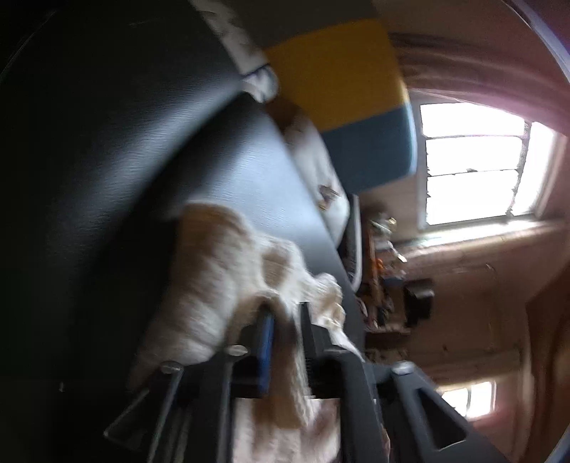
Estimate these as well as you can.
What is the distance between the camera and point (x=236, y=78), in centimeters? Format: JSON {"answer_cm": 18.4}
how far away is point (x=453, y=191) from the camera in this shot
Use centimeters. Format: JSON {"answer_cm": 119.4}
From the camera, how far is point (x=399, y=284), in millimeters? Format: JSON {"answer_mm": 1885}
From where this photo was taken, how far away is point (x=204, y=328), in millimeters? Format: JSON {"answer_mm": 90}
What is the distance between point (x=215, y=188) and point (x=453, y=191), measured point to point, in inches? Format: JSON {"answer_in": 66.2}
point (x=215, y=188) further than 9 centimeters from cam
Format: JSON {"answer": true}
